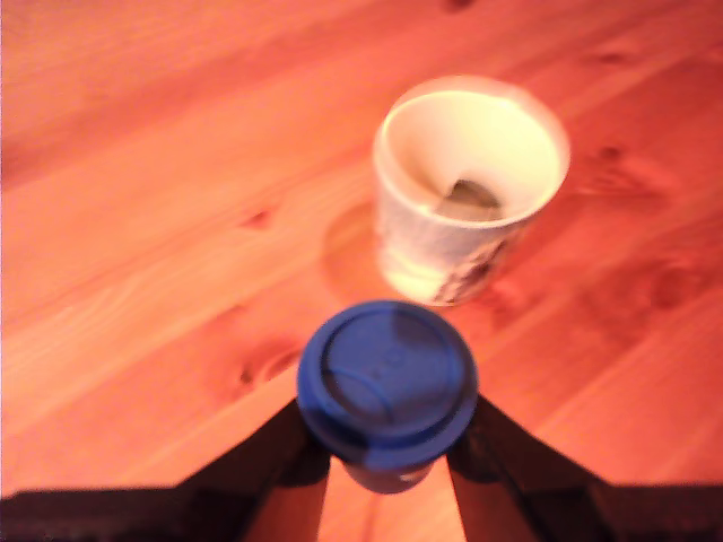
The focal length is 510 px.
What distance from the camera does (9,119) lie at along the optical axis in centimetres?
32.8

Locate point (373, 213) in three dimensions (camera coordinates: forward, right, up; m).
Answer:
(0.309, 0.005, 0.037)

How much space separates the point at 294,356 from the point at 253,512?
0.623 feet

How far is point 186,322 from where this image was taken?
0.264 meters

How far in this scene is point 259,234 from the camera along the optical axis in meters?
0.296

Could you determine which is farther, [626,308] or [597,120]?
[597,120]

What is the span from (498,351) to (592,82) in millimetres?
242

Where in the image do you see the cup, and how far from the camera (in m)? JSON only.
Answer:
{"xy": [469, 186], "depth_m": 0.284}

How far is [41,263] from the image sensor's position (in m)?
0.276

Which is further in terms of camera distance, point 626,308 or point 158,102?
point 158,102

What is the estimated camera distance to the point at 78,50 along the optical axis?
367 millimetres

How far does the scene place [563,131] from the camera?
0.357 m

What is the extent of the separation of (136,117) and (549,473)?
341mm

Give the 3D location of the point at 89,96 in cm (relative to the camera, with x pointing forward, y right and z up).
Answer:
(34.4, -18.4, 12.0)

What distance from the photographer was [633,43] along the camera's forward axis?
1.367ft

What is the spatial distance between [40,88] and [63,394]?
22.3 centimetres

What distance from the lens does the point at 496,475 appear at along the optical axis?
8.2cm

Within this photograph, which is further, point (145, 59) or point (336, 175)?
point (145, 59)
